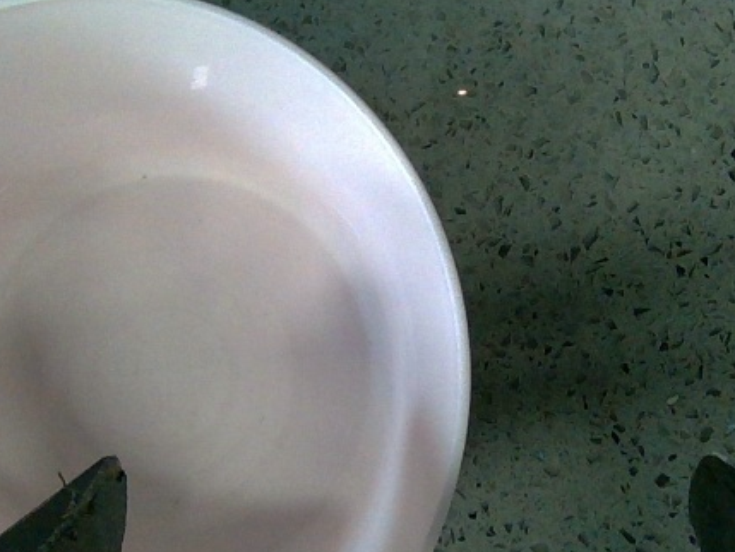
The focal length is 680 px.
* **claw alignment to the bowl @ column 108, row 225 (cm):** 5.9 to the left, 1.6 up
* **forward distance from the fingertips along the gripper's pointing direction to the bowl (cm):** 5.7
